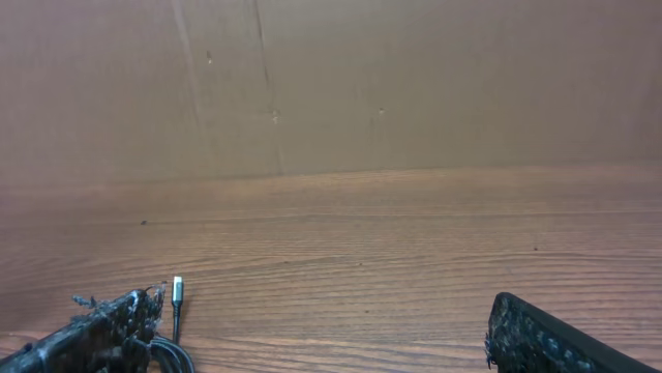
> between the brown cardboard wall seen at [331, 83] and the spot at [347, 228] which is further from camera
the brown cardboard wall seen at [331, 83]
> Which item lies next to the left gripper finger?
A black cable with a silver-tipped plug lies next to the left gripper finger.
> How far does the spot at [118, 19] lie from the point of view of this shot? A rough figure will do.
57 centimetres
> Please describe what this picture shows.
The picture shows a wood-grain surface in front of a plain brownish upright panel, with a black cable at the lower left and dark, rough-textured gripper fingers at both lower corners.
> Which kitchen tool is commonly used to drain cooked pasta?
A colander.
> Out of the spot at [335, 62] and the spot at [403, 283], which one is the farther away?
the spot at [335, 62]
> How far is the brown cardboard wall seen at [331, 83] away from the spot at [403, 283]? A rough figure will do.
36 centimetres
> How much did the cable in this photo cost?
The photo cannot tell.
